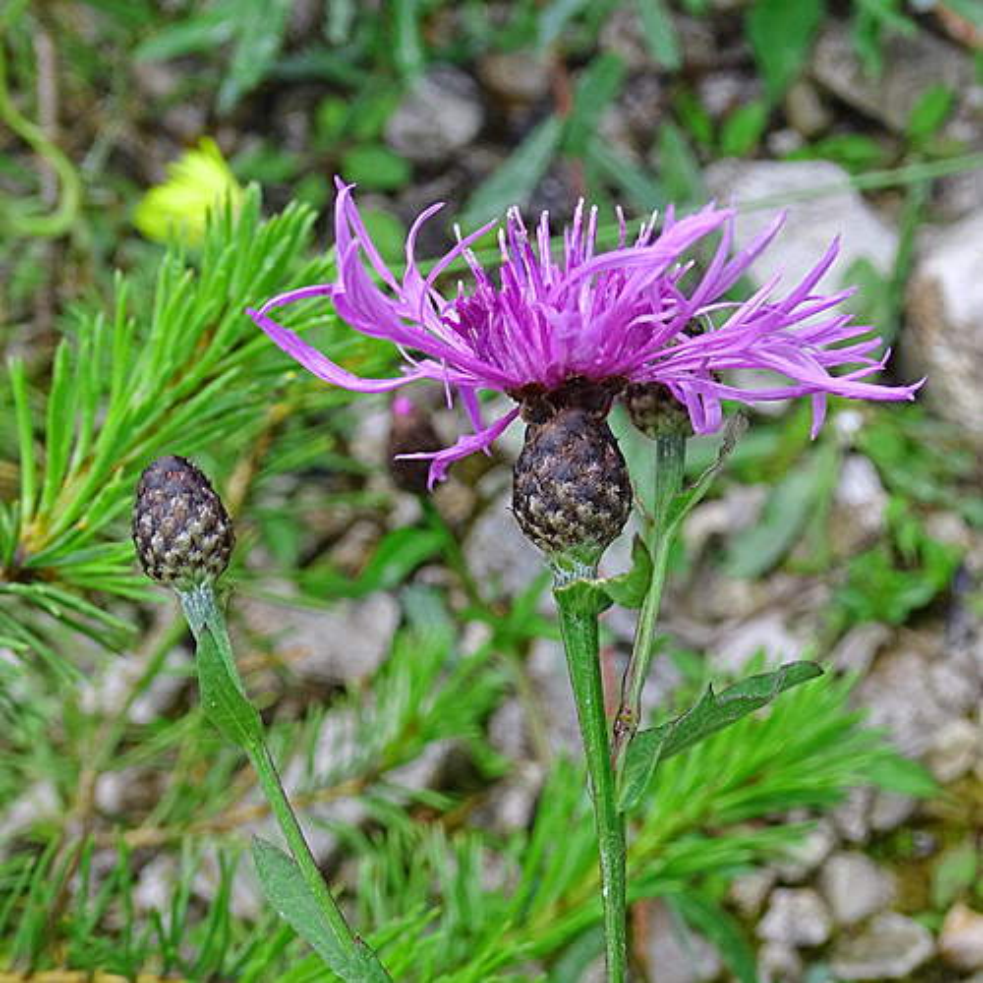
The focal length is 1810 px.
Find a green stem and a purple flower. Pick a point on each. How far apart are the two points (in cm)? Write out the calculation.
Green stem: at (264, 765), depth: about 13.2 cm
Purple flower: at (586, 323), depth: about 14.1 cm
Offset in the image plane: about 4.1 cm
Depth offset = 14.1 - 13.2 = 0.9 cm
Total distance = sqrt(offset in the image plane^2 + depth offset^2) = sqrt(4.1^2 + 0.9^2) = 4.2 cm
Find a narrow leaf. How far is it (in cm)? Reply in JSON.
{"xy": [704, 724], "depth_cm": 13.1}
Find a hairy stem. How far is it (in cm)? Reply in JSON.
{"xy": [655, 592], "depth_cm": 13.8}
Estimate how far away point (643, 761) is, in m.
0.13
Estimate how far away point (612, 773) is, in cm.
13.4
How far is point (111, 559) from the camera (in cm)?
17.0
